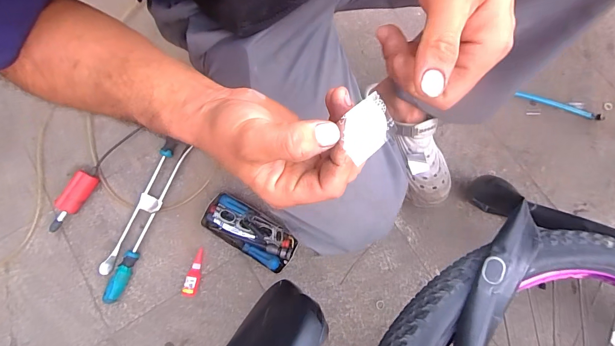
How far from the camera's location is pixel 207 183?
0.71 m

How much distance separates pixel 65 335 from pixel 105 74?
61.5 cm

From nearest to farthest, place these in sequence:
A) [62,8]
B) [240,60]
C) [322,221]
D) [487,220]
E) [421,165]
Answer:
[62,8]
[240,60]
[322,221]
[421,165]
[487,220]

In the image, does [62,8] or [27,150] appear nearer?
[62,8]

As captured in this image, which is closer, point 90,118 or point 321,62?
point 321,62

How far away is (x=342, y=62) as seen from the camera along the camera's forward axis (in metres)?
0.46

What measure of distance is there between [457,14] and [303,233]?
0.32 meters

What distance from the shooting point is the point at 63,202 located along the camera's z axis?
661mm

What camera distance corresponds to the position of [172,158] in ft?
2.34

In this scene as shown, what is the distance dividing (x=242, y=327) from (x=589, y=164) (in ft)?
2.59

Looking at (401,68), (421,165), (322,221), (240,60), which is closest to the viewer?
(401,68)

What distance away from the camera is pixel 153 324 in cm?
64.0

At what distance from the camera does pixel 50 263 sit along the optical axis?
2.197 ft

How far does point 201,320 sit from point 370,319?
1.099 ft

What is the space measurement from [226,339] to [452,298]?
44.5 cm

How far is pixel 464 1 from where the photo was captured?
192 millimetres

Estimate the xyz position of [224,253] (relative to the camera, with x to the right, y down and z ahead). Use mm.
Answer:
(-172, 168, 677)

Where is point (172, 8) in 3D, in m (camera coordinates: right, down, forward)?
(-0.174, -0.212, 0.420)

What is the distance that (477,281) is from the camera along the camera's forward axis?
414 mm

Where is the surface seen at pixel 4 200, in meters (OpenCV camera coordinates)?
(-0.644, 0.059, 0.693)

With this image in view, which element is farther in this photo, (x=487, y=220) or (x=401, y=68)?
(x=487, y=220)

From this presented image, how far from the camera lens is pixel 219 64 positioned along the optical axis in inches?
15.78

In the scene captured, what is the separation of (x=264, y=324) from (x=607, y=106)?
2.880ft
